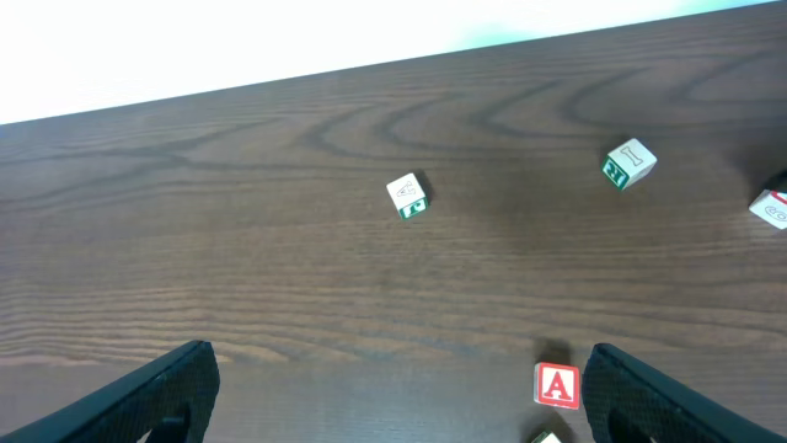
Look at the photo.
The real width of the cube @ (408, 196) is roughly 29 millimeters.
